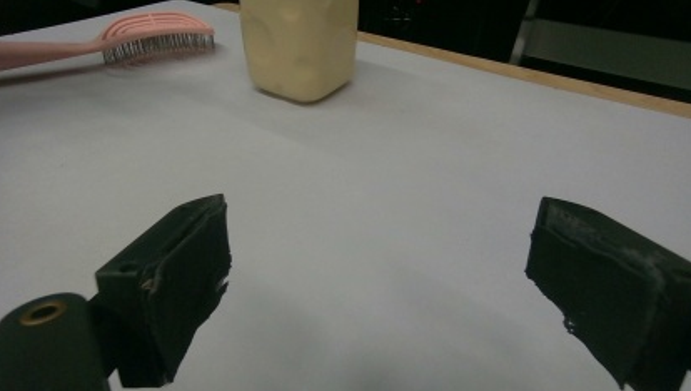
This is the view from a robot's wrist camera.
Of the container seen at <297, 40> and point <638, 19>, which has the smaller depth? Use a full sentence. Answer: Looking at the container seen at <297, 40> and point <638, 19>, the camera sits closer to the container seen at <297, 40>.
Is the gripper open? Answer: Yes, it's open.
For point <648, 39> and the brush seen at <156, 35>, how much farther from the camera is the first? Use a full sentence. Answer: The distance from the camera to point <648, 39> minus the distance to the brush seen at <156, 35> comes out to 91.3 centimeters.
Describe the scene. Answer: Two dark gripper fingers are held apart over a white tabletop. A pink hairbrush and a cream-coloured container with a dimpled surface are near the far side of the table. The background beyond the table edge is dark.
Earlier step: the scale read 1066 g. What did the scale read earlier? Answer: The scale read 1066 g.
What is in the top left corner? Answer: It is a pink hairbrush lying on the table.
